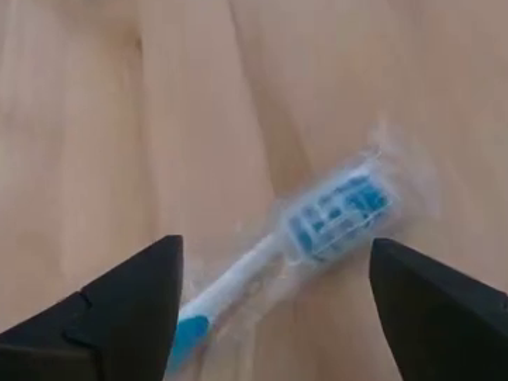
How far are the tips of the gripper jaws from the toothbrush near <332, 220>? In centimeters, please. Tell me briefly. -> approx 2.4 cm
